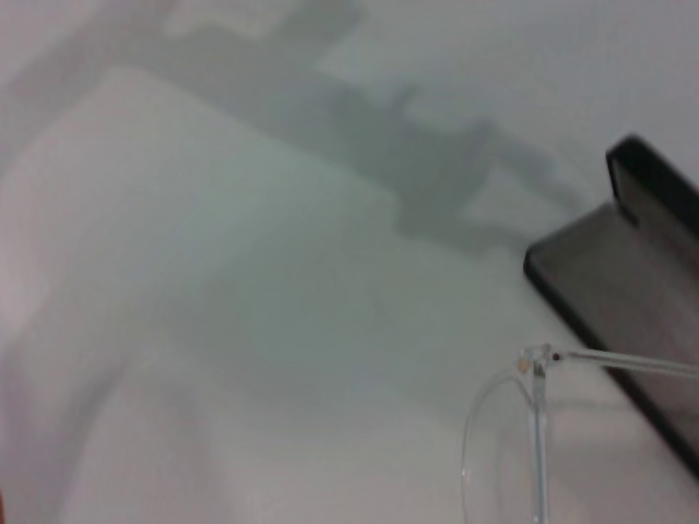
- Estimate depth: the point at x=369, y=357. In m, please.
- ~0.362 m
- Distance from camera: which is greater, the point at x=529, y=508 or the point at x=364, y=38?
- the point at x=364, y=38
- Find the distance between the point at x=384, y=200 and the camera. In m, please.
- ~0.421 m
- what is distance of the point at x=546, y=163 to the camera
In m, please.
- ~0.432 m
- In this photo, does the point at x=10, y=273 lie less than 0.26 m from the point the shot was taken from? Yes or no?
- no
- What's the as-the-crow-flies distance from the point at x=369, y=357 to the point at x=546, y=163, in m?
- ~0.179 m
